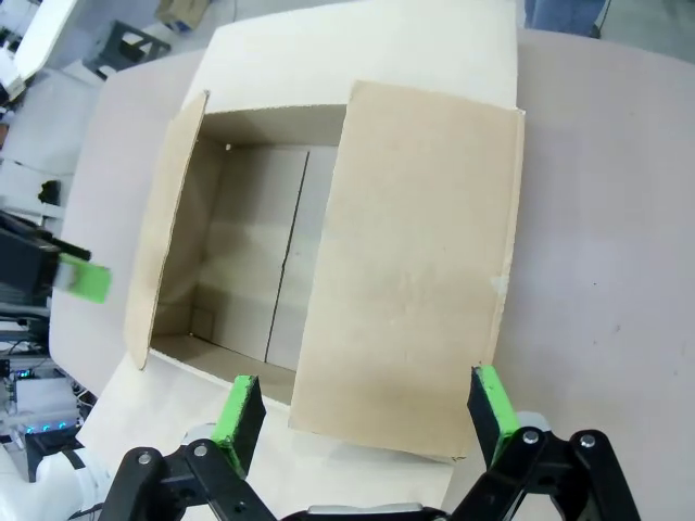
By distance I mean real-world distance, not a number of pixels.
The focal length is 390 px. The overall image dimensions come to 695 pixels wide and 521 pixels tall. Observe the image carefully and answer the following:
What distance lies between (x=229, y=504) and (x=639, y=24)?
1.72 meters

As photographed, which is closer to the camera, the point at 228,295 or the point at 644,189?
the point at 644,189

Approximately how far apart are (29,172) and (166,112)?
3.12m

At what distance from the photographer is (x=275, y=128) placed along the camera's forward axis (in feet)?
1.27

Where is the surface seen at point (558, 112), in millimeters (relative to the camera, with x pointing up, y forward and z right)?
(154, 326, 206)

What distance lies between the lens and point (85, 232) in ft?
1.97

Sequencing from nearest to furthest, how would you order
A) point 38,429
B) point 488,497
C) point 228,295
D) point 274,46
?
point 488,497, point 274,46, point 228,295, point 38,429

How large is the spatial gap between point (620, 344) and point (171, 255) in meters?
0.48

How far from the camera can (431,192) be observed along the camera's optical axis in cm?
24.3

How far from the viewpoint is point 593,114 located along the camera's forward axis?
312 mm

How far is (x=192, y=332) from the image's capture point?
1.532 feet

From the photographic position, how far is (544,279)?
0.32 metres

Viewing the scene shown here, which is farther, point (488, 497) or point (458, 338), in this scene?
point (458, 338)

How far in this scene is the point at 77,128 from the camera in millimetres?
2185

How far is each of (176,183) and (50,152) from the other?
3092 mm

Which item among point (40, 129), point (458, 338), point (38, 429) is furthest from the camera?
point (40, 129)

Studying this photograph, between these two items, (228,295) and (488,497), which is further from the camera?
(228,295)

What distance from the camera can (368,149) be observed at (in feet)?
0.81

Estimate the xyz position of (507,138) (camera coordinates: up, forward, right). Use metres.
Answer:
(0.089, 0.242, 0.108)

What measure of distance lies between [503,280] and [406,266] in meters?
0.06

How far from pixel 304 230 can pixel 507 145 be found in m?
0.24

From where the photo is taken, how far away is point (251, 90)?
0.35m

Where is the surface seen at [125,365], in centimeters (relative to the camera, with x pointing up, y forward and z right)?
(-10.0, 35.9, -23.4)
